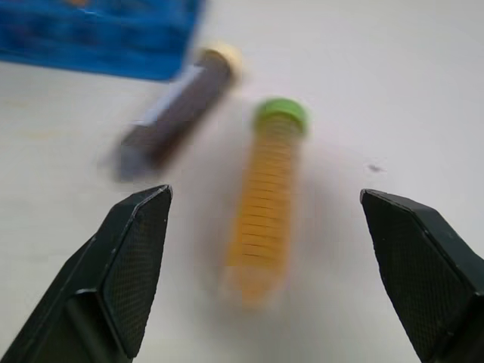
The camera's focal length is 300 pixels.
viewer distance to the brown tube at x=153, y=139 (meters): 0.17
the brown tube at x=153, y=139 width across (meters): 0.03
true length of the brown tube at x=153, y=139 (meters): 0.12
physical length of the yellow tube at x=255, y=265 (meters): 0.12
